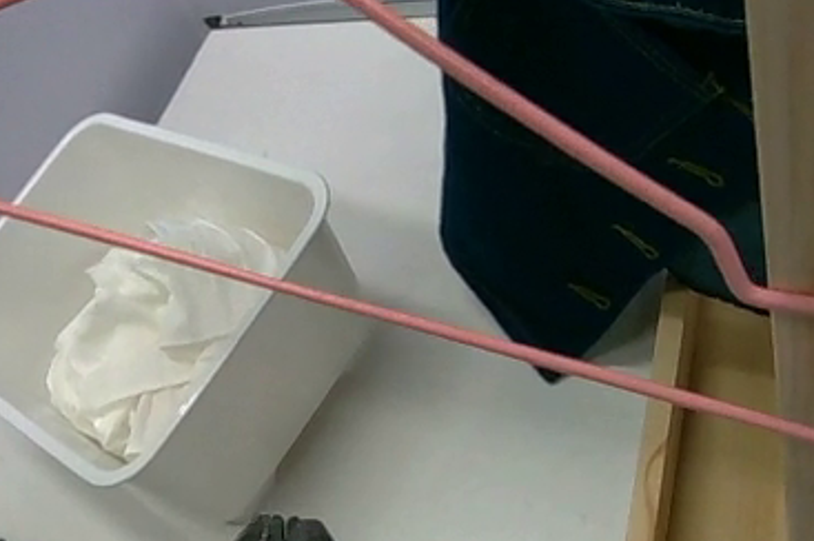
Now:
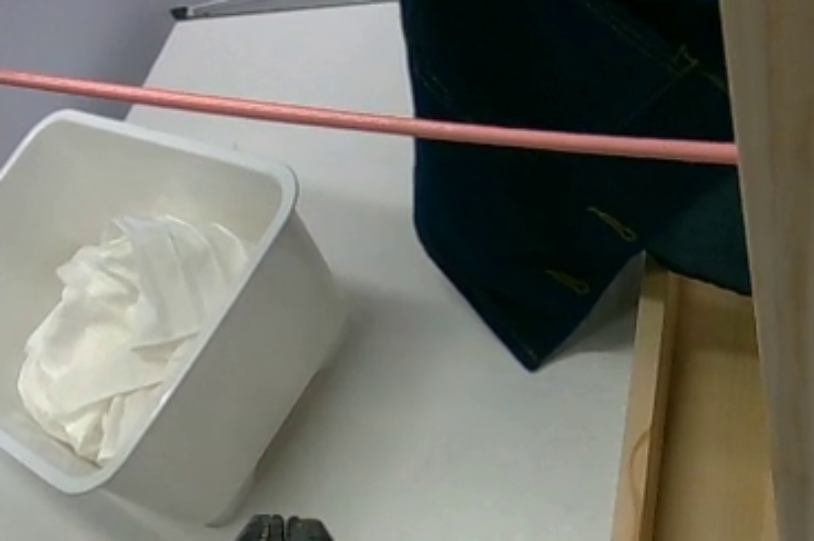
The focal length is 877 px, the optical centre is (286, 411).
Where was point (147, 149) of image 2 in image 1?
[181, 155]
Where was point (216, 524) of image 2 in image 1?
[236, 522]
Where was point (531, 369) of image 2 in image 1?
[550, 381]
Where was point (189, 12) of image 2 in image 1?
[223, 21]
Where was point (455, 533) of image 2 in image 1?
[471, 538]
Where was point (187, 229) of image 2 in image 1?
[219, 234]
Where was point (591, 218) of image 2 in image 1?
[615, 235]
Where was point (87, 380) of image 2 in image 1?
[116, 377]
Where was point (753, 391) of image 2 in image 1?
[767, 409]
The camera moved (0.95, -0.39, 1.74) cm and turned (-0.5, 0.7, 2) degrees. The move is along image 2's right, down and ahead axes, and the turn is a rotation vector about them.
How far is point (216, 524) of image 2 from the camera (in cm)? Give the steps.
Match in image 1: (236, 522)
Lens distortion: small
With the camera's turn undone = (236, 522) rotated by (0.5, -0.7, -2) degrees = (229, 516)
Shift in x = 229 - 216 = 13 px
Pixels from centre = 229 - 286 = -57 px
Depth = (focal length * move right - pixels from centre * move ahead) / shift = (877 * 0.95 - (-57) * 1.74) / 13 = (833.15 - (-99.18)) / 13 = 932.33 / 13 = 71.7 cm
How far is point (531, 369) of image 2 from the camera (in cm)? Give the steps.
Match in image 1: (550, 381)
Lens distortion: small
With the camera's turn undone = (550, 381) rotated by (0.5, -0.7, -2) degrees = (537, 364)
Shift in x = 537 - 531 = 6 px, too small to triangulate
Estimated depth: about 64.7 cm
